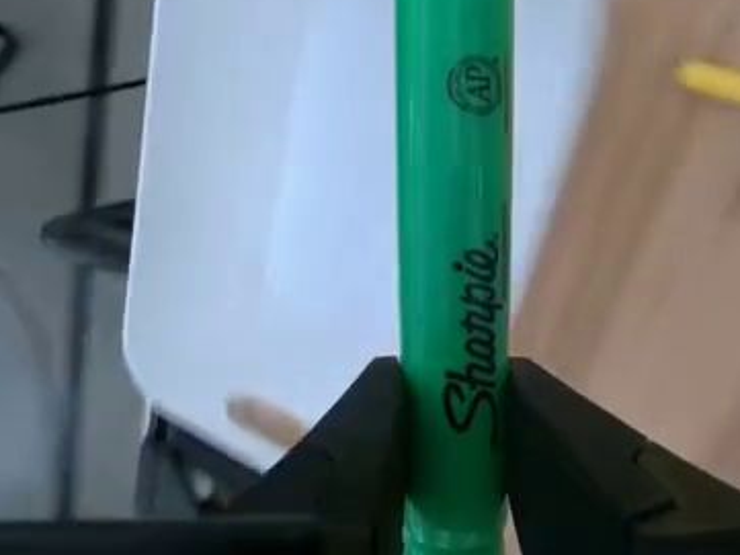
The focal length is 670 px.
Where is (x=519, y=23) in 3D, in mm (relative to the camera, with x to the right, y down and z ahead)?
(52, -89, 230)

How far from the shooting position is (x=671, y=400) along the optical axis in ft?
0.780

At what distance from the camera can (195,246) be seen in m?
0.265

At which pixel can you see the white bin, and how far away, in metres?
(290, 171), 0.289 metres

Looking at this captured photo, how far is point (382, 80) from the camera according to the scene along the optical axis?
0.258 metres

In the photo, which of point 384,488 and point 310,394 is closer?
point 384,488

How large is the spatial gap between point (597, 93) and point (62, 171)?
60.74 inches

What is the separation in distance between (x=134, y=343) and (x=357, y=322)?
9.0cm

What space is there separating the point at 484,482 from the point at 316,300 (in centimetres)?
20.9

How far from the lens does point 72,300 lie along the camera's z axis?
5.462 ft

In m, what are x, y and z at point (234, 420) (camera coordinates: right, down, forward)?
(-0.054, 0.058, 0.270)

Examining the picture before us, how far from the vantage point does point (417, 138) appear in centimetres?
8.8

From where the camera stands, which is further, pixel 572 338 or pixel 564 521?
pixel 572 338

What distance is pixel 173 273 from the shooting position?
0.261 metres

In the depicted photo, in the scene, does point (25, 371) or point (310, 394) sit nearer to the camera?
point (310, 394)

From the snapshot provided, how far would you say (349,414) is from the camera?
83mm

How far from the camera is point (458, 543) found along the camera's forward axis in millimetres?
90

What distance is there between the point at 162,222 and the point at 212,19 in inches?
2.91

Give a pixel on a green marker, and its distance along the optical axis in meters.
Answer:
(451, 171), 0.086 meters
